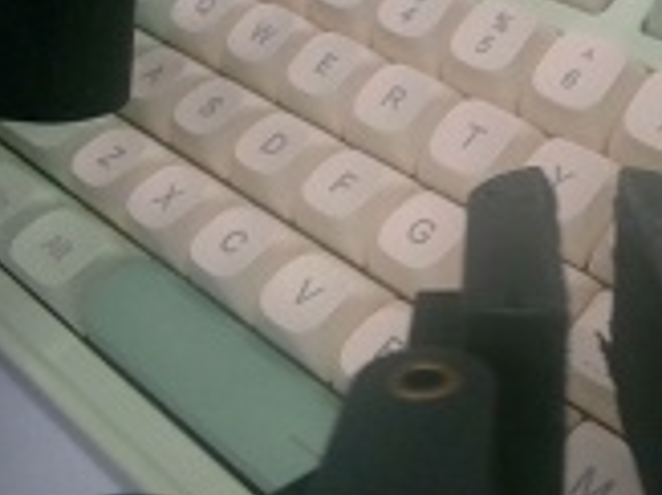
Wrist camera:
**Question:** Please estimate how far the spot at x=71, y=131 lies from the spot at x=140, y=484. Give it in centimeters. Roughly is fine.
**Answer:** 7 centimeters

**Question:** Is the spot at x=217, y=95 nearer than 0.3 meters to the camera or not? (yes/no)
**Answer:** yes

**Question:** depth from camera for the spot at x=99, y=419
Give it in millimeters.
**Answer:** 158 millimeters

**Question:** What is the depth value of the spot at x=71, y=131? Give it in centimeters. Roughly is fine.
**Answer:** 19 centimeters

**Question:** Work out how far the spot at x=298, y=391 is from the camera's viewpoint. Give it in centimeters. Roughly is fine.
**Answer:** 14 centimeters

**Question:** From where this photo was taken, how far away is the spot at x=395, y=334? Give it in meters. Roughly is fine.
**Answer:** 0.13 meters

